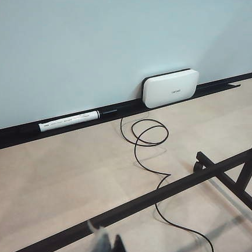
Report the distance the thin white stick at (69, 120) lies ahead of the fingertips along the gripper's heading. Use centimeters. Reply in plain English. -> The approach depth from the fingertips to the thin white stick at (69, 120) is about 35.8 centimeters.
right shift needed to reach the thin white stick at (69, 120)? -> No
